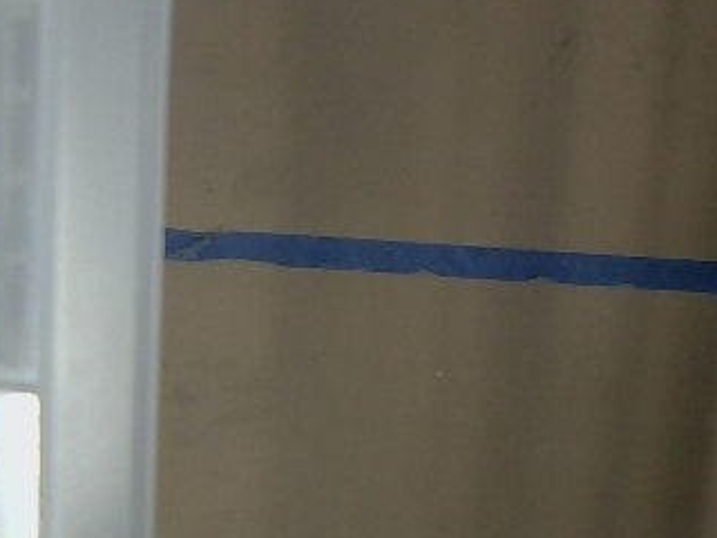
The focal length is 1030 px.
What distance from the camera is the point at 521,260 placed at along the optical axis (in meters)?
0.31

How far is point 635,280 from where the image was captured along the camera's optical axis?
1.000 feet

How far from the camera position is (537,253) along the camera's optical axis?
0.31 m

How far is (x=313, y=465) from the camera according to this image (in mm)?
330

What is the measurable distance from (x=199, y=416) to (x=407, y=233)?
0.09 meters

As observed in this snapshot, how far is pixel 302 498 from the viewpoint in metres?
0.33

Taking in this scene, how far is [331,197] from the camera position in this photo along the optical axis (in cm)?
31.0

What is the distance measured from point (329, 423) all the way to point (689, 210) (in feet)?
0.42

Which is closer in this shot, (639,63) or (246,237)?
(639,63)

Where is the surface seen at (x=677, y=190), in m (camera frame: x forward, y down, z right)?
(0.297, -0.023, 0.094)

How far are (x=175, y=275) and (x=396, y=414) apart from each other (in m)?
0.08

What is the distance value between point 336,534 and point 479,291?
0.09m

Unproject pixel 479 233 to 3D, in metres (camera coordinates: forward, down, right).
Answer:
(0.307, -0.011, 0.036)

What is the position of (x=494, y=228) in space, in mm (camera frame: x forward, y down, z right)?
(306, -12, 41)

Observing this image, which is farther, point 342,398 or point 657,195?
point 342,398

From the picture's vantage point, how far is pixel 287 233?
1.031 feet

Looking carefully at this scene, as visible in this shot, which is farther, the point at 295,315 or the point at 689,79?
the point at 295,315

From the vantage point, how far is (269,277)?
1.042ft

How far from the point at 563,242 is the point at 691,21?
74 mm

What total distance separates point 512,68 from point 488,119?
0.02m

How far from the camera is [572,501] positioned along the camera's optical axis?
32.3cm
